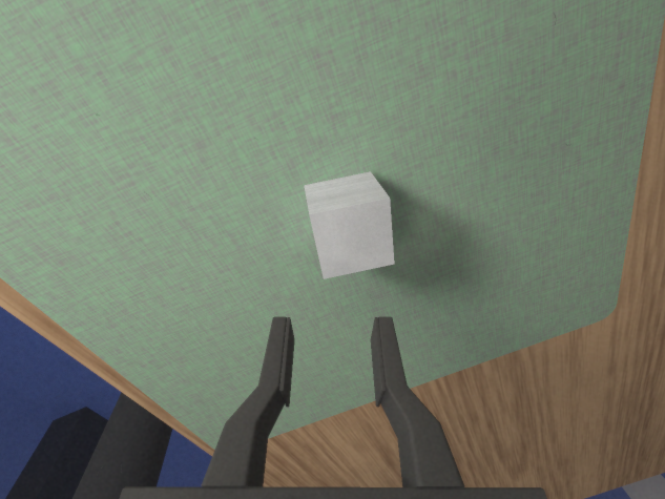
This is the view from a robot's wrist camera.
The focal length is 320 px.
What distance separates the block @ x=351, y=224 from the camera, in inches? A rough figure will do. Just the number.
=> 7
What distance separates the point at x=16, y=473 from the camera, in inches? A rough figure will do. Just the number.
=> 61
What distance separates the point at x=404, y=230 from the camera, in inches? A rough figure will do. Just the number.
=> 9
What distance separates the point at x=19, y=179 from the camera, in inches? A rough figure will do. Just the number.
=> 7
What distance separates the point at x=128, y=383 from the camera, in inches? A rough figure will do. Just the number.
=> 10
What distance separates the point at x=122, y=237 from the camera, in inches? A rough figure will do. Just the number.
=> 8
